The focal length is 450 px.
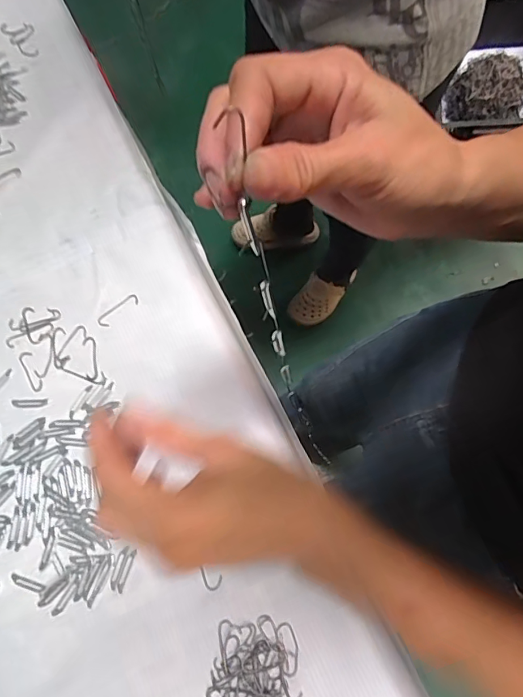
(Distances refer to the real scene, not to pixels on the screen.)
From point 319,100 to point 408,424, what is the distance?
31.0cm

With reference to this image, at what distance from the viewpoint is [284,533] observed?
0.693ft

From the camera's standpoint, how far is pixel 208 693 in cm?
31.9

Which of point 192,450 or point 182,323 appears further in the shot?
point 182,323

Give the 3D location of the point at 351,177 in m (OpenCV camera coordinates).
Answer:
(0.037, -0.067, 0.187)

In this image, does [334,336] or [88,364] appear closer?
[88,364]

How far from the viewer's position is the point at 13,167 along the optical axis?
0.538 m

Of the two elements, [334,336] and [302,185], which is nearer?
[302,185]

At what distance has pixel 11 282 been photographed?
0.480 metres

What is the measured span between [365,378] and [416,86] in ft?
1.181

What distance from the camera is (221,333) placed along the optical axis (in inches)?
17.32

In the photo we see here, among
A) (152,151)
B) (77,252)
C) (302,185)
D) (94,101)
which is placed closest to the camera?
(302,185)

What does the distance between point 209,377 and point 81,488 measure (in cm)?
14.3

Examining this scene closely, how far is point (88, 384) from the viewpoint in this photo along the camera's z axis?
0.429 m

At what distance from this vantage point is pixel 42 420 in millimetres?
422

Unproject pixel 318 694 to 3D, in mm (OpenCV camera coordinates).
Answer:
(41, 255, 305)

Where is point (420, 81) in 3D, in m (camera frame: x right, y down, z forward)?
(0.196, -0.318, 0.571)

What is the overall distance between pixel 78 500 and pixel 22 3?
61.4 centimetres

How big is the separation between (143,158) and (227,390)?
283mm

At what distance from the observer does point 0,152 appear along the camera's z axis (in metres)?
0.552

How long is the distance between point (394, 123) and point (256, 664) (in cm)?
35.7

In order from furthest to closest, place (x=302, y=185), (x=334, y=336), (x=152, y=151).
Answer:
1. (x=152, y=151)
2. (x=334, y=336)
3. (x=302, y=185)

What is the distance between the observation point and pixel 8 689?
0.342 metres
